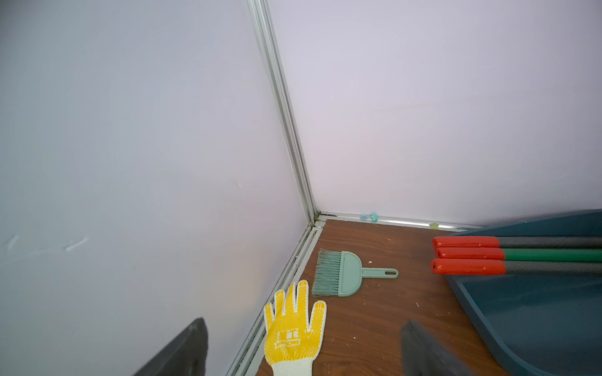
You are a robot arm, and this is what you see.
> If the gripper's lateral error is its position minus the handle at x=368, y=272's, with rightward positive in the camera view, is that error negative or positive?
1) positive 2) negative
2) negative
> In a Cartesian frame with y pointing up over the image, would subtracting the y of the yellow glove from the y of the handle give a positive or negative number?
1) positive 2) negative
1) positive
